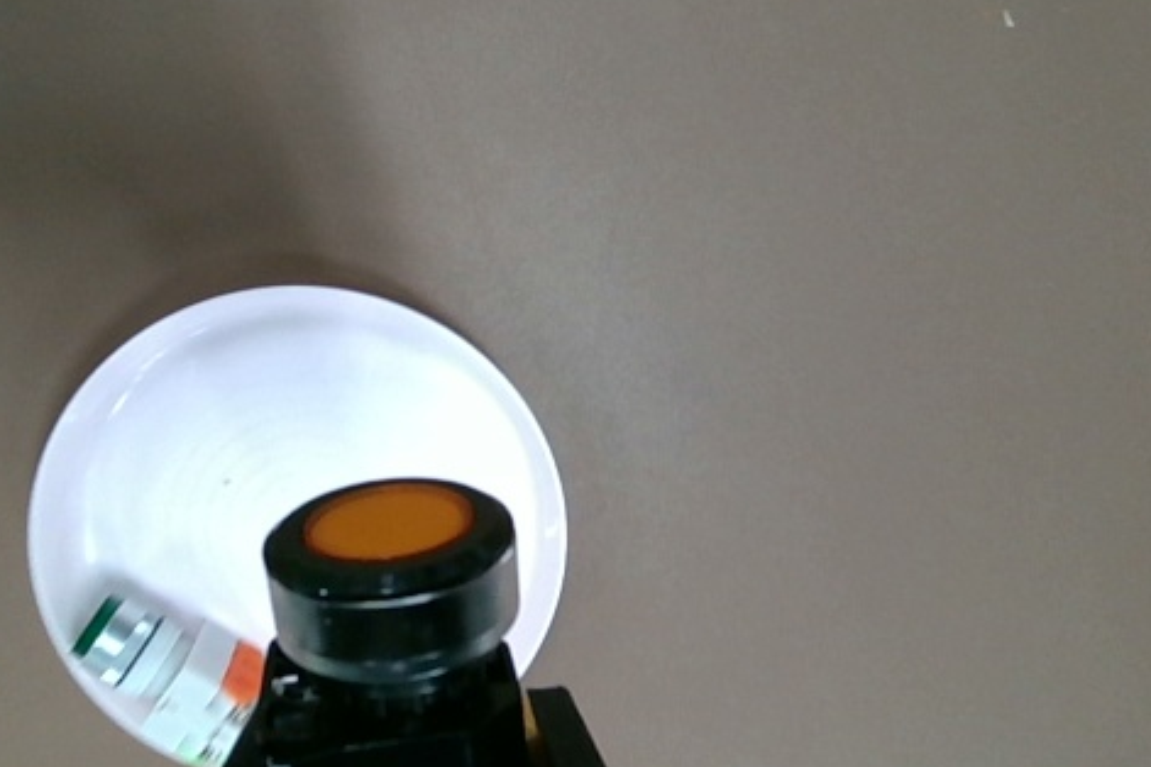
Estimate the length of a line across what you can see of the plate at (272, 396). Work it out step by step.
Physical span ≈ 18.1 cm
Edge pixels: (31, 567), (546, 440)
Apparent span = √((546 - 31)² + (567 - 440)²) = 530 px
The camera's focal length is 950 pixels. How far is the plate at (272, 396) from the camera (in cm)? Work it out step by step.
Distance = focal length · physical span / apparent span = 950 · 18.1 / 530 = 32.4 cm
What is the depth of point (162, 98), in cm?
30.9
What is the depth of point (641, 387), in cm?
34.6
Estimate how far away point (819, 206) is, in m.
0.338
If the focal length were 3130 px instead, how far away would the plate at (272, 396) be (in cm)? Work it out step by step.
Distance = focal length · physical span / apparent span = 3130 · 18.1 / 530 = 106.9 cm
